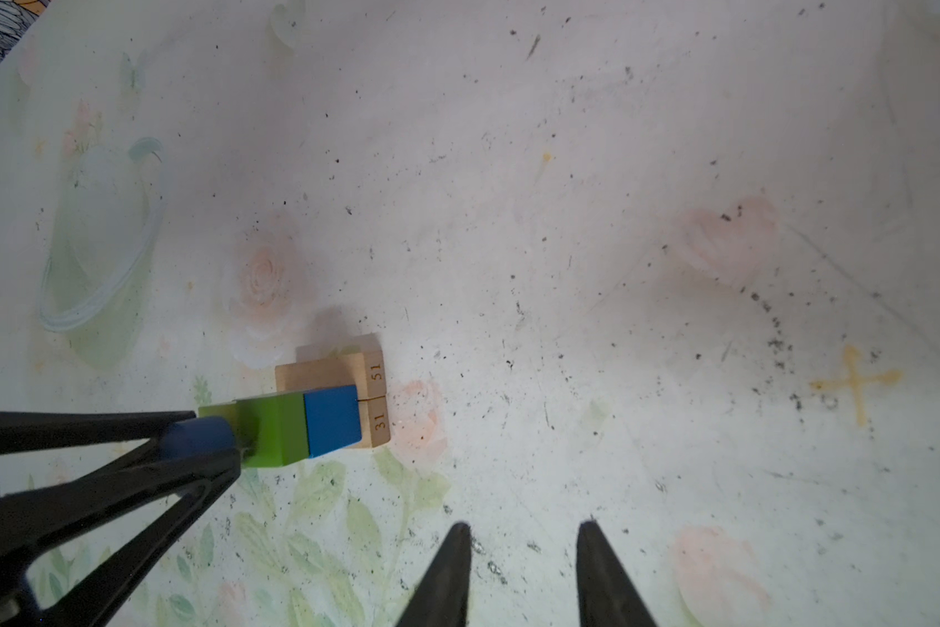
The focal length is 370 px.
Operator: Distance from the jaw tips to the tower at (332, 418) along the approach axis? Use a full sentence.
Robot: The forward offset of the tower at (332, 418) from the gripper's fingertips along the approach axis is 9.2 centimetres.
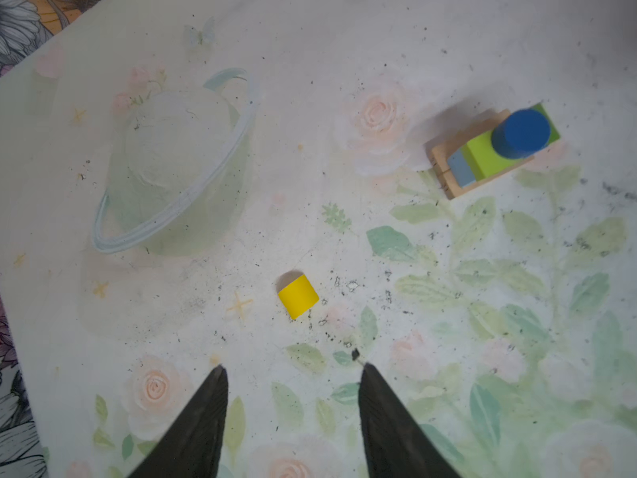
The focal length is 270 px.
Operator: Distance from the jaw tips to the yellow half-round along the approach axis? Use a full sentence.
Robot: The forward offset of the yellow half-round from the gripper's fingertips along the approach axis is 15.4 centimetres.
